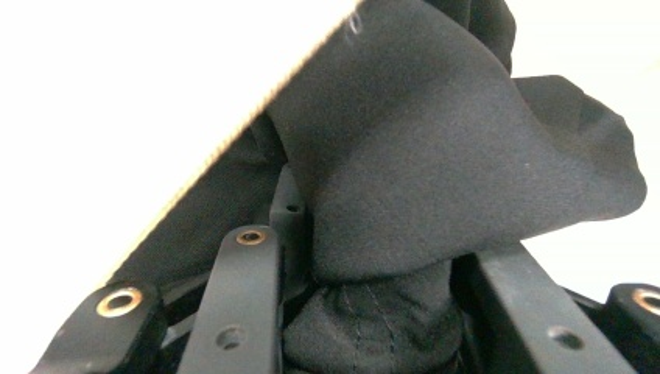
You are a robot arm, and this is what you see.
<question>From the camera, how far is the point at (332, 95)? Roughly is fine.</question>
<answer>8 cm.</answer>
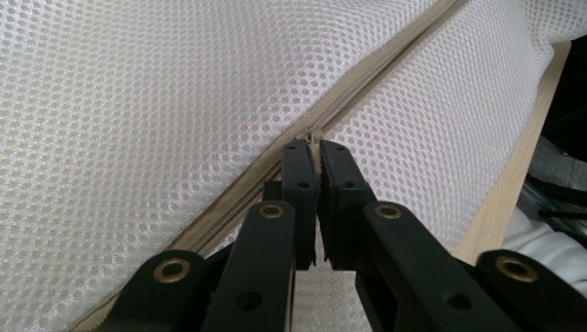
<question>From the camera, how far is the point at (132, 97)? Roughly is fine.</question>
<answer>13 cm.</answer>
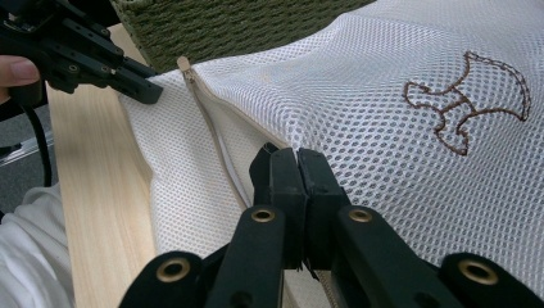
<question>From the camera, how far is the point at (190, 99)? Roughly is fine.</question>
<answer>25 cm.</answer>
